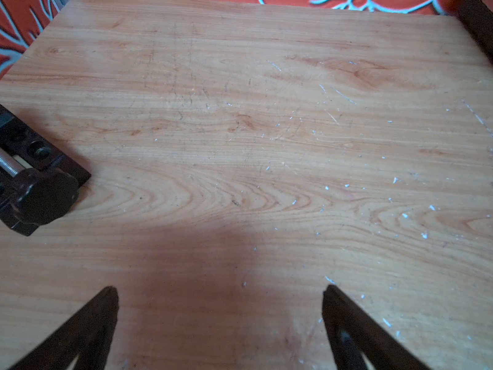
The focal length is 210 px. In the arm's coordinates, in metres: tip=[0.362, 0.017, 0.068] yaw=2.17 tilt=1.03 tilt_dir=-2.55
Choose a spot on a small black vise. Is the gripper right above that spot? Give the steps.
Small black vise: pixel (7, 170)
Spot straight below the gripper: (219, 304)
Offset right in the picture ≈ -0.159 m
Offset up in the picture ≈ 0.082 m
Picture right, in the arm's axes = (cos(yaw), sin(yaw)) = (cos(2.17), sin(2.17)) = (-0.564, 0.826)
Picture up, in the arm's axes = (-sin(yaw), cos(yaw)) = (-0.826, -0.564)
Move = offset right × picture right + offset up × picture up = -0.159 × (-0.564, 0.826) + 0.082 × (-0.826, -0.564) = (0.022, -0.178) m
Target = tip + move = (0.362, 0.017) + (0.022, -0.178) = (0.384, -0.161) m
Length of the move = √(0.022² + (-0.178)²) = 0.179 m
Lined up (within 0.02 m)? 0.179 ≥ 0.02, so no
